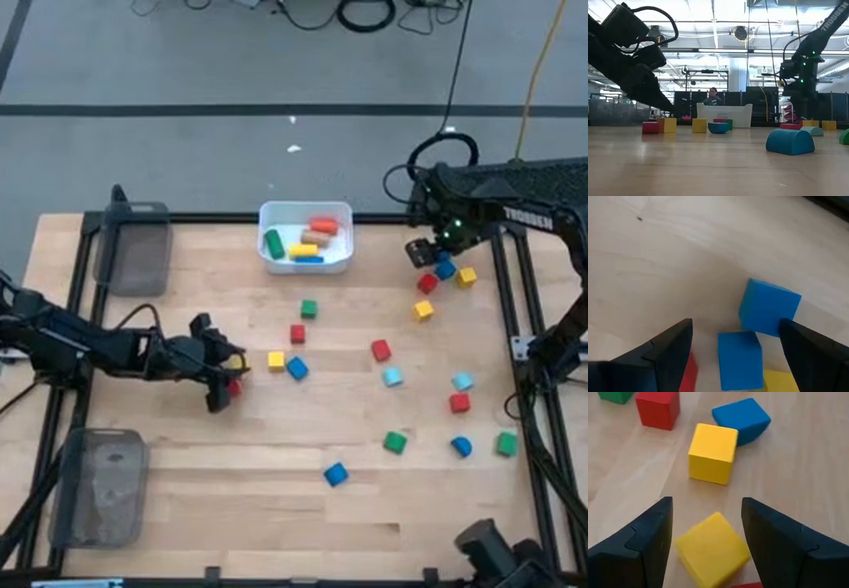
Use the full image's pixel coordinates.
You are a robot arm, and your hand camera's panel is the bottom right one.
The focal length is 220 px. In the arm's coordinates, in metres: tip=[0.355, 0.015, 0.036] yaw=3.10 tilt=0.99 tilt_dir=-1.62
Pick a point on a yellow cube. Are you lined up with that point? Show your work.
Yellow cube: pixel (711, 550)
Spot straight below the gripper: (705, 520)
Gap right in the picture: about 0.003 m
Gap up in the picture: about -0.016 m
Picture right, in the arm's axes = (cos(yaw), sin(yaw)) = (cos(3.10), sin(3.10)) = (-0.999, 0.042)
Picture up, in the arm's axes = (-sin(yaw), cos(yaw)) = (-0.042, -0.999)
Move = gap right * picture right + gap up * picture up = 0.003 * (-0.999, 0.042) + (-0.016) * (-0.042, -0.999) = (-0.002, 0.016) m
New position = tip + move = (0.355, 0.015) + (-0.002, 0.016) = (0.353, 0.031) m
Distance to move = sqrt((-0.002)^2 + 0.016^2) = 0.016 m
Lined up (within 0.02 m)? 0.016 < 0.02, so yes
